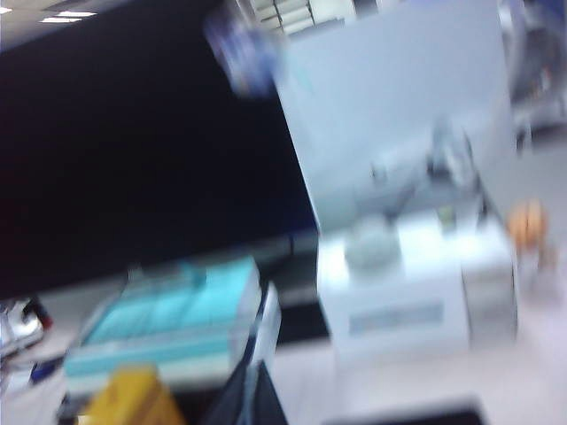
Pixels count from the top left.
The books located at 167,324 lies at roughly 58.5 centimetres from the camera.
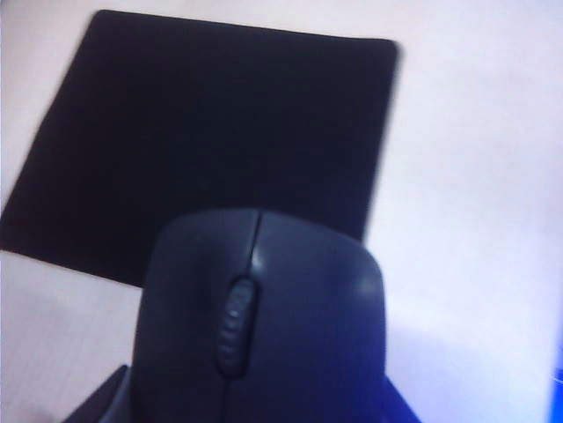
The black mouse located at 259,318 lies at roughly 7.3 centimetres from the camera.
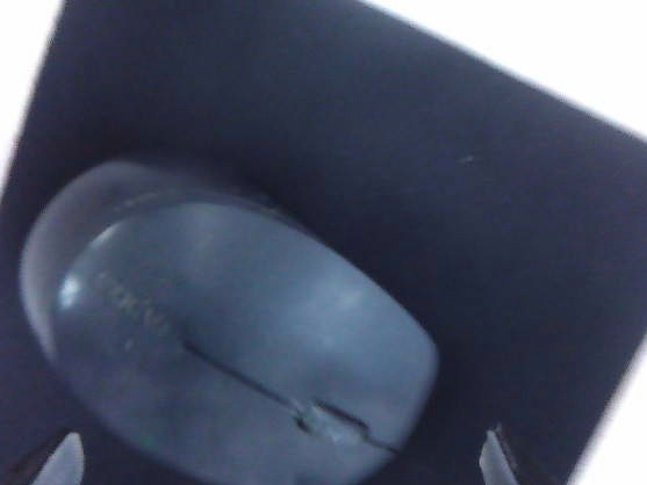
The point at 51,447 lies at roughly 8.7 centimetres from the camera.
